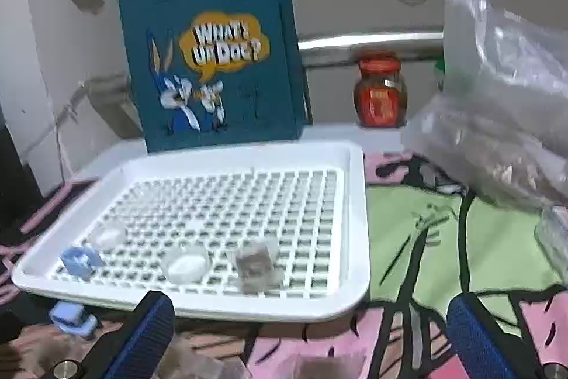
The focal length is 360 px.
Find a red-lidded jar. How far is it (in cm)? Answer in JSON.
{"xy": [379, 91], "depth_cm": 50.9}
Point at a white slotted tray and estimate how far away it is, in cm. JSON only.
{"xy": [301, 194], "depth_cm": 36.3}
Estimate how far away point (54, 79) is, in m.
0.505
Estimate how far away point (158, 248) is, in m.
0.304
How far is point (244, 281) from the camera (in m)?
0.240
